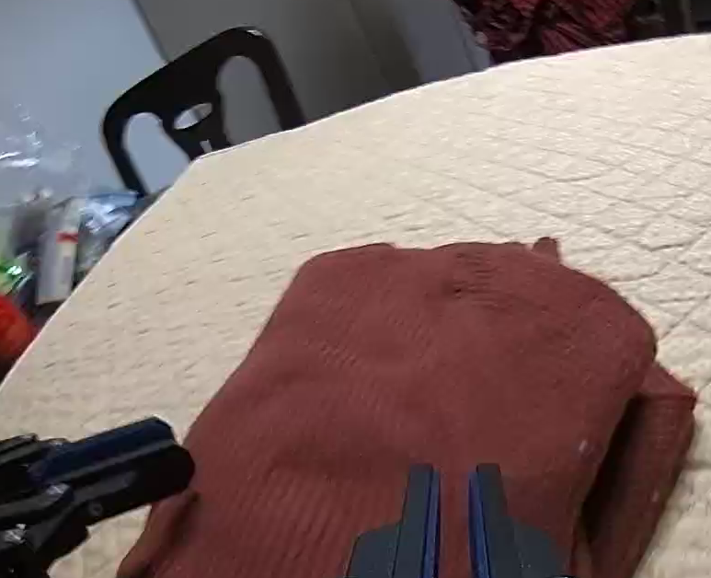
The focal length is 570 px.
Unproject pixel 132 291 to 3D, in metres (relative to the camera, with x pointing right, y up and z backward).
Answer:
(-0.229, 0.001, -0.550)

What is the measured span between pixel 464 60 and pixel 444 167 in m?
1.180

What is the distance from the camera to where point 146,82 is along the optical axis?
38.05 inches

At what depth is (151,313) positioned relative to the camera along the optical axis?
0.475 m

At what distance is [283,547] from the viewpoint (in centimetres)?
15.4

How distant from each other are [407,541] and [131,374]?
362mm

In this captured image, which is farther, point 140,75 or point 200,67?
point 140,75

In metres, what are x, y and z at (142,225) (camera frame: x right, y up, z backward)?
(-0.291, 0.088, -0.727)

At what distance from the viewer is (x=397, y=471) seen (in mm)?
160

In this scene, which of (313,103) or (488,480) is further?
(313,103)

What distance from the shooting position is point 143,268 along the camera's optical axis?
0.588m

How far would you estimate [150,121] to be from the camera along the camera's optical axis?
1146mm

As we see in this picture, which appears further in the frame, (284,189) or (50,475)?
(284,189)

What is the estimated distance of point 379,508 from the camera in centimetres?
15.3

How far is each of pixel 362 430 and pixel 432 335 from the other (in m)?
0.048

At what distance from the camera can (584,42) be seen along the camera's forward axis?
3.253 feet

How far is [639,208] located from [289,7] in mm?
1114

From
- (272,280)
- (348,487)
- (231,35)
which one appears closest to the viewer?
(348,487)

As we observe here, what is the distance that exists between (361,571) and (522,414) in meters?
0.086

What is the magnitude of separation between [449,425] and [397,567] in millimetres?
84

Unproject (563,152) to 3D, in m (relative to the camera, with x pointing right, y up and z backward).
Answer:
(0.142, 0.098, -0.369)

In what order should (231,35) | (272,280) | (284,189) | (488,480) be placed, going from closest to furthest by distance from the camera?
(488,480) < (272,280) < (284,189) < (231,35)

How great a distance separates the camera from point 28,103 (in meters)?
1.091
